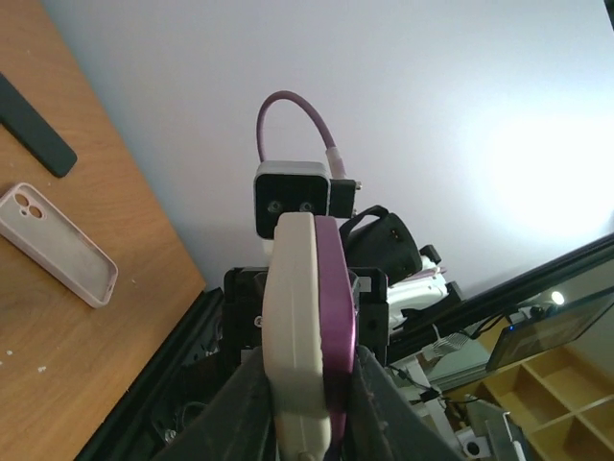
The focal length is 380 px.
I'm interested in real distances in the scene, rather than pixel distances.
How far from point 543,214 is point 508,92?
25.2 cm

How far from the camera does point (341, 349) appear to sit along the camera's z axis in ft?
0.257

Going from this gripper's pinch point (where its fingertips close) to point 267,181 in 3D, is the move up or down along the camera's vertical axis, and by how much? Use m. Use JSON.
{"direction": "up", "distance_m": 0.062}

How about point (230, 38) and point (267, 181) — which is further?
point (230, 38)

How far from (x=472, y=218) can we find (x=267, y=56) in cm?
52.3

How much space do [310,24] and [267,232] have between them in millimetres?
631

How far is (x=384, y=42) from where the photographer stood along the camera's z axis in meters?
0.710

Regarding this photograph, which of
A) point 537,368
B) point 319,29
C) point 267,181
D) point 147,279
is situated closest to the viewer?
point 267,181

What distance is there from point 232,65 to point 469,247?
604 millimetres

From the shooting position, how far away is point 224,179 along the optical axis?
0.765 m

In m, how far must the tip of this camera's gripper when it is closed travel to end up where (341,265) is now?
0.027

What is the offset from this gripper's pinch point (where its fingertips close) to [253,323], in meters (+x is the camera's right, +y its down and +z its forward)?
(-0.032, 0.021, 0.133)

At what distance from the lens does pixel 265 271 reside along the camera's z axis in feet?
0.720

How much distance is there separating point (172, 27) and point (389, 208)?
55.6cm

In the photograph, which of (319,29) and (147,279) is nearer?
(147,279)

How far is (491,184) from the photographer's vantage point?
74.8 cm

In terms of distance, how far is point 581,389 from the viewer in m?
3.265

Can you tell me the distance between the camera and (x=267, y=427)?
0.244 ft

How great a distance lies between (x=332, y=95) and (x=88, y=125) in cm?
43.8

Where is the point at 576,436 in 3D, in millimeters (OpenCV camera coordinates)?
(2343, 1761, 3200)

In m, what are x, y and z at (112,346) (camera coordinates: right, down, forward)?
(-0.220, 0.132, 0.429)

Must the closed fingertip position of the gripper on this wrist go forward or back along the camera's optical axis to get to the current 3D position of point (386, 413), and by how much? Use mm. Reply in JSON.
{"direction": "back", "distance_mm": 35}

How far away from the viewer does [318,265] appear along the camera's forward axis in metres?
0.094

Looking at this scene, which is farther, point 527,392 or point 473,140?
point 527,392

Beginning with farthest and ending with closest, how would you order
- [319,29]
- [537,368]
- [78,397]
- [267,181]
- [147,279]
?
1. [537,368]
2. [319,29]
3. [147,279]
4. [78,397]
5. [267,181]

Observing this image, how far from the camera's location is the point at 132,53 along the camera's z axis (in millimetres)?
724

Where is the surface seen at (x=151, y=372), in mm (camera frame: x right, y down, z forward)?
(-193, 177, 470)
